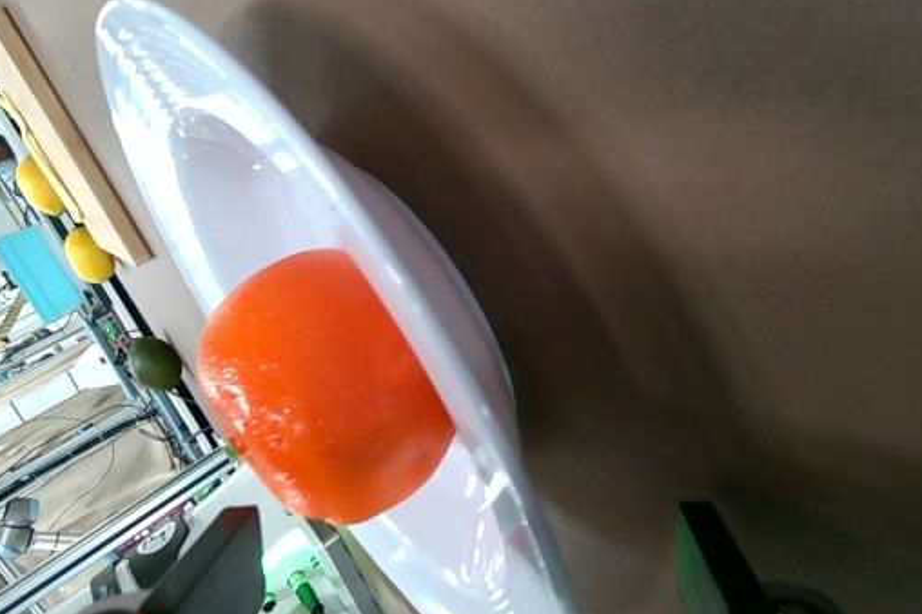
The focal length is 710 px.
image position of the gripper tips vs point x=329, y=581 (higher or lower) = higher
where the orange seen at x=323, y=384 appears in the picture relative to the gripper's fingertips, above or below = above
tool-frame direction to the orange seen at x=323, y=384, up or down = up
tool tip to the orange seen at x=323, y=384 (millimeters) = 46
